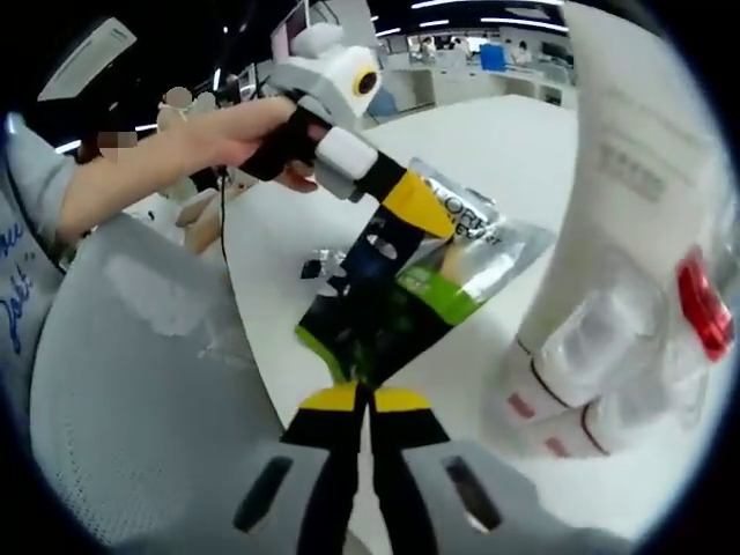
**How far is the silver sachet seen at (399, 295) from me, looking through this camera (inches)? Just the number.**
6.1

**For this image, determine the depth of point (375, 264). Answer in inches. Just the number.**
6.5

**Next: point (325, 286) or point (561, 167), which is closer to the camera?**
point (325, 286)

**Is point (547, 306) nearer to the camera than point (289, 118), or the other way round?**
point (547, 306)

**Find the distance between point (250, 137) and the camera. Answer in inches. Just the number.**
5.6

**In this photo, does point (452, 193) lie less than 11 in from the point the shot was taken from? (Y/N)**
Y

